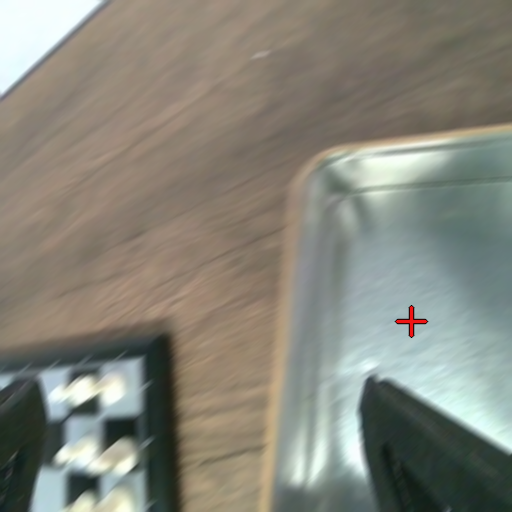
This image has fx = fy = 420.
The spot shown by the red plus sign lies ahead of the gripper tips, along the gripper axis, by 9.4 cm.
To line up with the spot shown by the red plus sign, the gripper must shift right.
